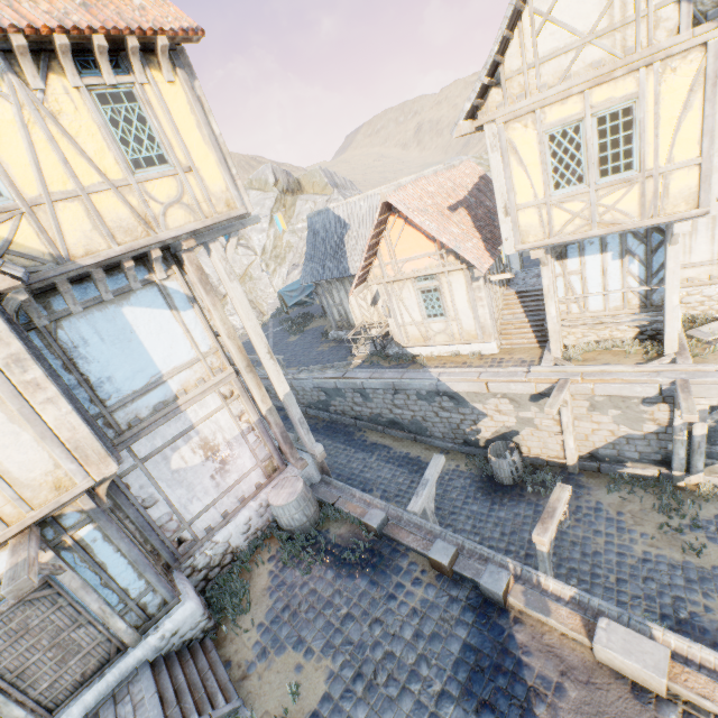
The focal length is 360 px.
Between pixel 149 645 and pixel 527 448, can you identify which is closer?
pixel 149 645

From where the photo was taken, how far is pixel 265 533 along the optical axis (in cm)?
873

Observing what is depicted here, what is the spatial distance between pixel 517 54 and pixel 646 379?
8.10m

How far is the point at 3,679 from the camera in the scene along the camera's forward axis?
524 cm

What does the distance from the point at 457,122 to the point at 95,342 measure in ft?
27.6

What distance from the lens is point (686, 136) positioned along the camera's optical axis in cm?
671

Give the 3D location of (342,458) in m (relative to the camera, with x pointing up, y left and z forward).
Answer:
(-4.04, 0.66, 14.60)

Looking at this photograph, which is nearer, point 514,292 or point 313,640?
point 313,640

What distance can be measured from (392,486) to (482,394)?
462 cm

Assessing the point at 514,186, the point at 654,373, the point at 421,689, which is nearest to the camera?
the point at 421,689

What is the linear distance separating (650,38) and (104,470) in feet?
38.4

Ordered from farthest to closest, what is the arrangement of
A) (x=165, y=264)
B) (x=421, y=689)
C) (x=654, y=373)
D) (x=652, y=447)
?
(x=652, y=447) → (x=654, y=373) → (x=165, y=264) → (x=421, y=689)

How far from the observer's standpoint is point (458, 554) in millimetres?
6660

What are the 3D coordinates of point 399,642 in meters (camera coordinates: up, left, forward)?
(-4.66, -0.67, 5.90)

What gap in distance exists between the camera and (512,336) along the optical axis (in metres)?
13.1

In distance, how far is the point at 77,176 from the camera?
564 centimetres

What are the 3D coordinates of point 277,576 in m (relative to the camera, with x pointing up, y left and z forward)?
(-4.70, 1.76, 7.78)

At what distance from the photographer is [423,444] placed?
47.4 feet

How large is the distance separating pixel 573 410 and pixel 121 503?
11.6m

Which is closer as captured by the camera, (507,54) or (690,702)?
(690,702)

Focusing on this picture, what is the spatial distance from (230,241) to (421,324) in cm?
824

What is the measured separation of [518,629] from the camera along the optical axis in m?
5.52

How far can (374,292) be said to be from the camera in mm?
17328
